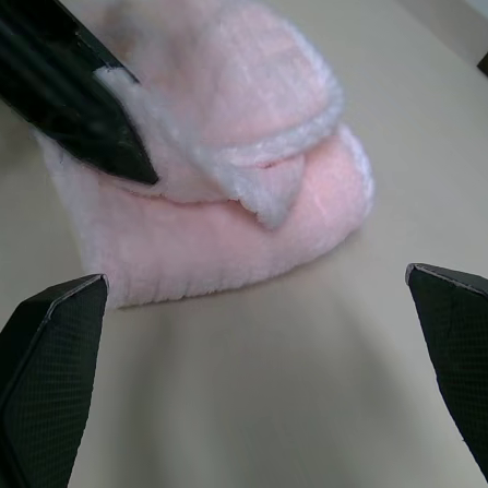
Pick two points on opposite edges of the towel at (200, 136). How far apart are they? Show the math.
True size: about 12.4 cm
Endpoints: (57, 190), (339, 84)
Apparent size = sqrt((339 - 57)^2 + (190 - 84)^2) = 301 px
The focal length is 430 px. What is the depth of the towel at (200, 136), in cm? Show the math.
Distance = focal length * true size / apparent size = 430 * 12.4 / 301 = 17.7 cm
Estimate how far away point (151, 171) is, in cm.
14.9
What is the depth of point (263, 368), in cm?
15.7
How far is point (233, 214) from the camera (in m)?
0.174
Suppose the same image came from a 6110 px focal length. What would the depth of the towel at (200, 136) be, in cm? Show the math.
Distance = focal length * true size / apparent size = 6110 * 12.4 / 301 = 251.7 cm
